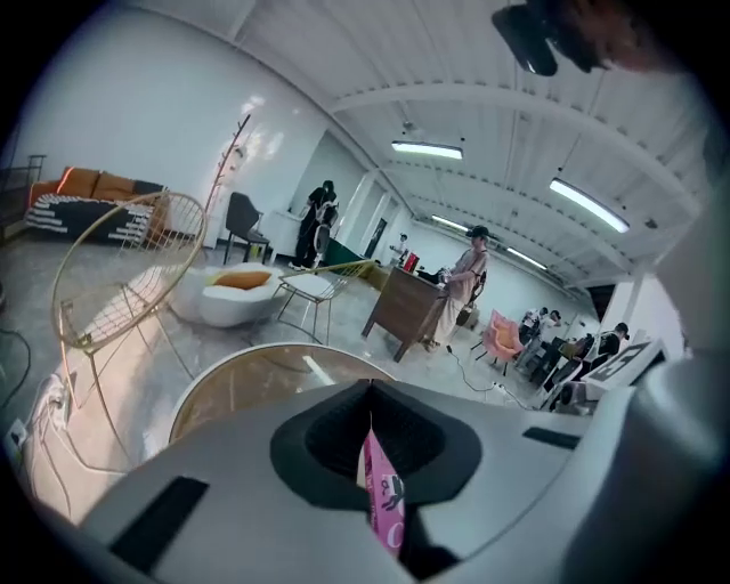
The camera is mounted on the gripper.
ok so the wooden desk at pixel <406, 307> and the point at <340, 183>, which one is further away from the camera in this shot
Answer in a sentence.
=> Of the wooden desk at pixel <406, 307> and the point at <340, 183>, the one sitting further away is the point at <340, 183>.
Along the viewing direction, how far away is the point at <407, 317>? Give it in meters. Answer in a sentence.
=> The camera sees the point at <407, 317> at a depth of 1.452 m.
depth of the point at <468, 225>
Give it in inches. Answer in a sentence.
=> The distance from the camera to the point at <468, 225> is 167.3 in.
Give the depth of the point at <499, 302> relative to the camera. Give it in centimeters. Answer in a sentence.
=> From the viewpoint of this photo, the point at <499, 302> is 435.6 cm away.
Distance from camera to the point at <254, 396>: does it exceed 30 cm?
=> Yes
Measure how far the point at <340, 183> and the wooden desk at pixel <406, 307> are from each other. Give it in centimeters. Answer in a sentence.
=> The direct distance between the point at <340, 183> and the wooden desk at pixel <406, 307> works out to 331.3 cm.
